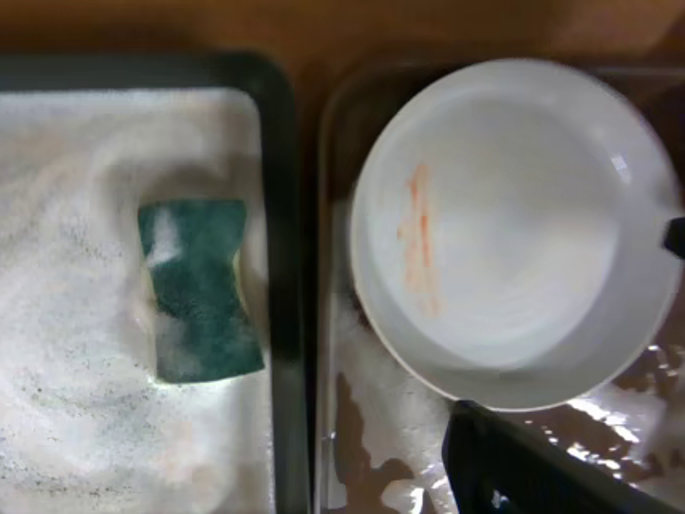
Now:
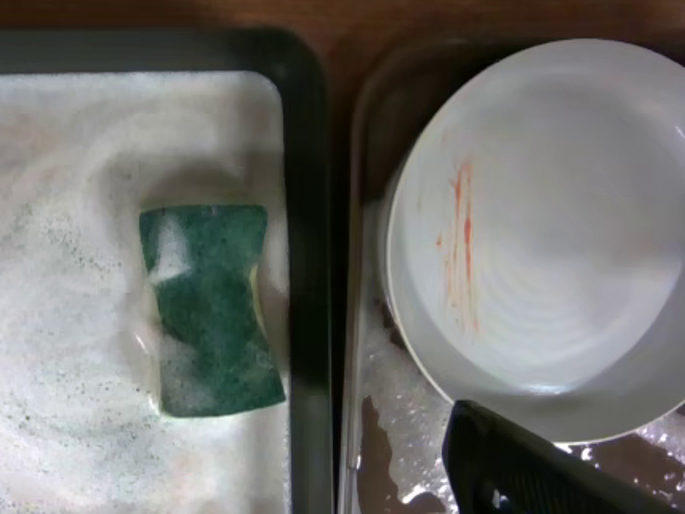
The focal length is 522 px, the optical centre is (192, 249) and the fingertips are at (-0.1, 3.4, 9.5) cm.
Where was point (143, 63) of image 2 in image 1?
[140, 82]
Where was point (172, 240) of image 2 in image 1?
[165, 228]
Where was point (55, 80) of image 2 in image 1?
[65, 97]
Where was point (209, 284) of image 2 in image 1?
[197, 267]
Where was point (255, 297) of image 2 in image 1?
[237, 279]
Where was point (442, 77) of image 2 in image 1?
[397, 92]
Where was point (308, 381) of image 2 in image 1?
[286, 356]
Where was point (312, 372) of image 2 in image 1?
[289, 346]
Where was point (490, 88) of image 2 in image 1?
[436, 103]
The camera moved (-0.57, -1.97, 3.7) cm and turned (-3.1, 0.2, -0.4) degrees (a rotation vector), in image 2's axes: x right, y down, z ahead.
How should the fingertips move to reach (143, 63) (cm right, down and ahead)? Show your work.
Match in image 1: (140, 82)
Lens distortion: small
With the camera's turn undone = (140, 82) rotated by (3.1, -0.2, 0.4) degrees = (138, 50)
Parallax in y = 50 - 63 = -13 px
Pixels from centre = 50 - 249 = -199 px
Depth = (focal length · move down - pixels from centre · move ahead) / parallax = (522 · (-1.97) - (-199) · 3.7) / (-13) = (-1028.34 - (-736.3)) / (-13) = -292.04 / (-13) = 22.5 cm
Right of the camera = (x - centre x) · depth / focal length = (143 - 192) · 22.5 / 522 = -2.1 cm
Down from the camera = (y - centre y) · depth / focal length = (63 - 249) · 22.5 / 522 = -8.0 cm
From the fingertips = (right, down, depth) - fingertips = (-2.1, -8.0, 22.5) - (-0.1, 3.4, 9.5) = (-2.0, -11.4, 13.0) cm
Between the fingers? no
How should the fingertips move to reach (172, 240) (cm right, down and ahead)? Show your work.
Match in image 1: (165, 228)
Lens distortion: small
With the camera's turn undone = (165, 228) rotated by (3.1, -0.2, 0.4) degrees = (163, 199)
Parallax in y = 199 - 240 = -41 px
Pixels from centre = 199 - 249 = -50 px
Depth = (focal length · move down - pixels from centre · move ahead) / parallax = (522 · (-1.97) - (-50) · 3.7) / (-41) = (-1028.34 - (-185)) / (-41) = -843.34 / (-41) = 20.6 cm
Right of the camera = (x - centre x) · depth / focal length = (172 - 192) · 20.6 / 522 = -0.8 cm
Down from the camera = (y - centre y) · depth / focal length = (240 - 249) · 20.6 / 522 = -0.4 cm
From the fingertips = (right, down, depth) - fingertips = (-0.8, -0.4, 20.6) - (-0.1, 3.4, 9.5) = (-0.7, -3.8, 11.1) cm
Between the fingers? no
